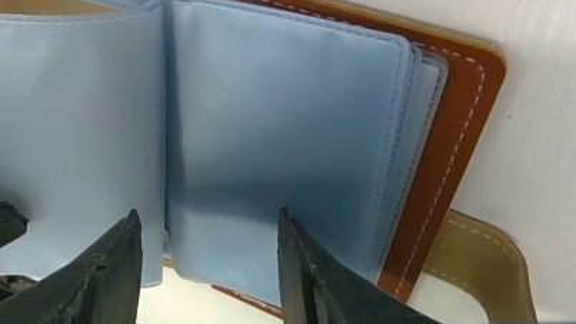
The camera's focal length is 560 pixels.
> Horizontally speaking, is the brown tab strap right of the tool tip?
Yes
